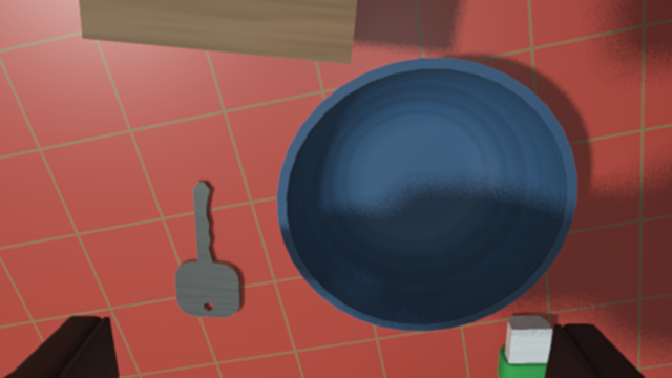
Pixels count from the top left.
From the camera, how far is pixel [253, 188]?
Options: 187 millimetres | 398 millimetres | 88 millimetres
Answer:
187 millimetres
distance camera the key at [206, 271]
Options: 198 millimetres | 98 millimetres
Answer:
198 millimetres
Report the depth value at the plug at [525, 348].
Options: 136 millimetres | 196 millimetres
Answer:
196 millimetres
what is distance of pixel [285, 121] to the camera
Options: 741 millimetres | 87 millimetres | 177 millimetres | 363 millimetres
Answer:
177 millimetres
